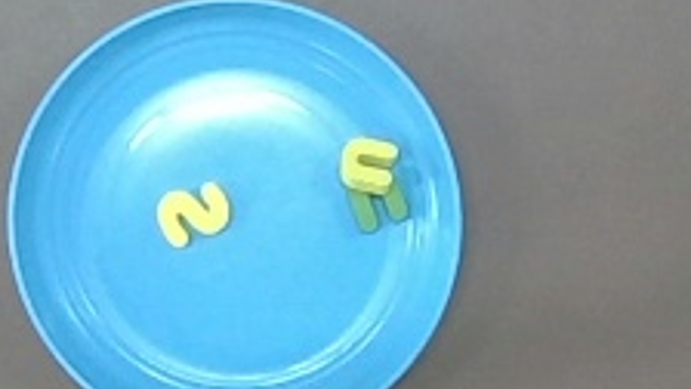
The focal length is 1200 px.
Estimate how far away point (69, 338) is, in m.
0.533
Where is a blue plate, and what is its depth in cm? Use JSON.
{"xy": [257, 334], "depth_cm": 54.7}
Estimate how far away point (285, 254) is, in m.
0.543
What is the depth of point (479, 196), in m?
0.550
